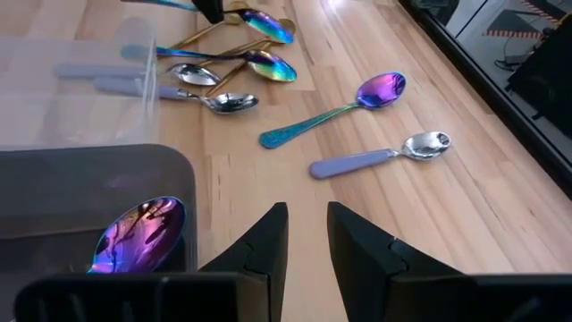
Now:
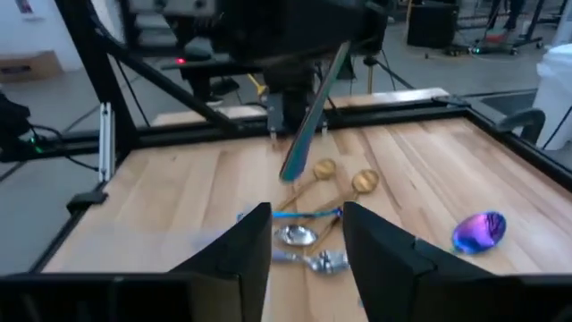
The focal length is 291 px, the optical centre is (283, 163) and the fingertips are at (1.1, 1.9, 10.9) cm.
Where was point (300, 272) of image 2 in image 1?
[196, 111]
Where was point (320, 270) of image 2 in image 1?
[218, 111]
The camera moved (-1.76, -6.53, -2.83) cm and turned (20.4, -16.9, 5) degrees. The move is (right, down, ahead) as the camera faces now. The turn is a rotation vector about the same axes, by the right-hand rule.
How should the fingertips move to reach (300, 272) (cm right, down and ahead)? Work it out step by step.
Same point in image 1: (196, 111)
Lens distortion: small
With the camera's turn undone = (196, 111) rotated by (-20.4, 16.9, -5) degrees = (285, 220)
Parallax in y = 220 − 272 = -52 px
Pixels from centre = 220 − 163 = 57 px
Depth = (focal length × move down − pixels from centre × move ahead) ÷ parallax = (291 × (-6.53) − 57 × (-2.83)) ÷ (-52) = (-1900.23 − (-161.31)) ÷ (-52) = -1738.92 ÷ (-52) = 33.4 cm
Right of the camera = (x − centre x) × depth ÷ focal length = (300 − 283) × 33.4 ÷ 291 = 2.0 cm
Down from the camera = (y − centre y) × depth ÷ focal length = (272 − 163) × 33.4 ÷ 291 = 12.5 cm
Offset = (right, down, depth) − fingertips = (2.0, 12.5, 33.4) − (1.1, 1.9, 10.9) = (0.9, 10.6, 22.5) cm
Is that point where the fingertips would close? no
